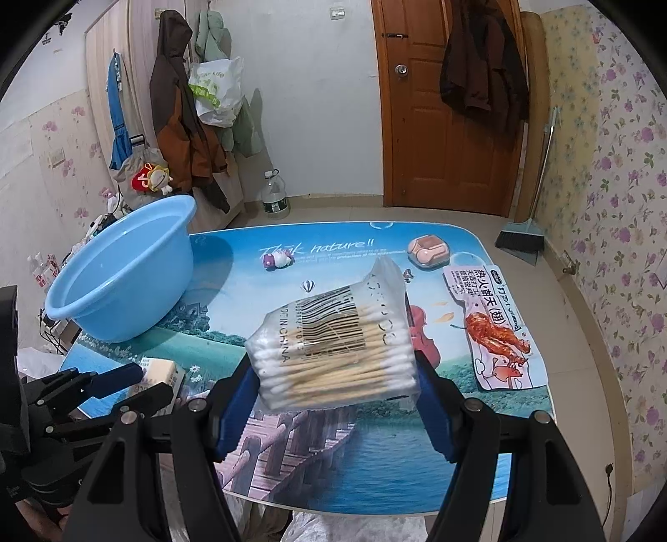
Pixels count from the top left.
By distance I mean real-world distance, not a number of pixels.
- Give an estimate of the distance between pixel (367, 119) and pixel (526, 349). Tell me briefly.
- Roughly 149.2 centimeters.
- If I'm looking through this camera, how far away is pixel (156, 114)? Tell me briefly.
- Estimated at 70.1 centimeters.
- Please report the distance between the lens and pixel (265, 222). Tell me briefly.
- Approximately 160.6 centimeters.
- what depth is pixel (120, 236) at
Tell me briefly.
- 31.1 centimeters or so.
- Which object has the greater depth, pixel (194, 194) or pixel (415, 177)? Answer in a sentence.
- Pixel (415, 177), it's more distant.
